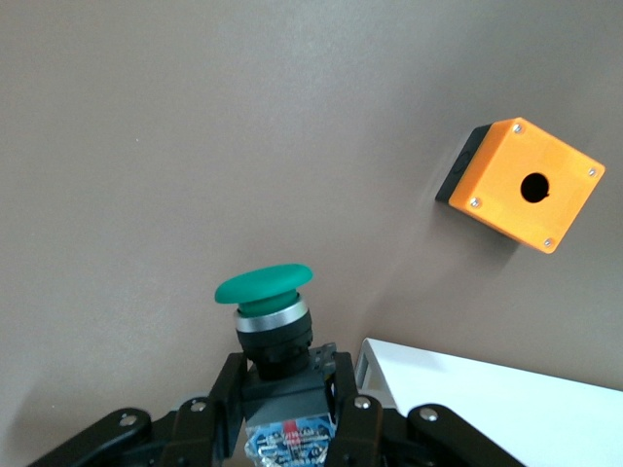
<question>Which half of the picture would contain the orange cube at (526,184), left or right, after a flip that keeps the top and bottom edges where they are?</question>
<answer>left</answer>
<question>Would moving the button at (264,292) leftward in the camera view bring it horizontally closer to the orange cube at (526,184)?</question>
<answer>no</answer>
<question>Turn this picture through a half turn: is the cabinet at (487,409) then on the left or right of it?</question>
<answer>left</answer>
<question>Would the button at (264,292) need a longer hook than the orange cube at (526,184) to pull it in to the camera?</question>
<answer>no</answer>
